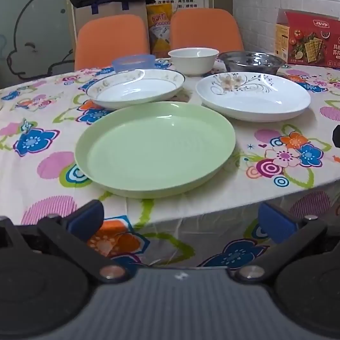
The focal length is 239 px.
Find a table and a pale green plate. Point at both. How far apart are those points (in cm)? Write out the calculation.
Table: pixel (288, 156), depth ~ 25.1 cm
Pale green plate: pixel (154, 148), depth ~ 27.5 cm
Offset across the image ~ 15.2 cm
Depth offset = 27.5 - 25.1 = 2.4 cm
Distance = sqrt(offset across the image**2 + depth offset**2) = sqrt(15.2**2 + 2.4**2) = 15.4 cm
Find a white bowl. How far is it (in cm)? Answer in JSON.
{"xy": [192, 60], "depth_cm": 47.3}
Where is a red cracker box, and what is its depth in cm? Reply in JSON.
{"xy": [315, 40], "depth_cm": 55.8}
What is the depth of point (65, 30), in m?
1.338
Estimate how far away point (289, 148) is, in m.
0.262
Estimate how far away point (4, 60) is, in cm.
130.6
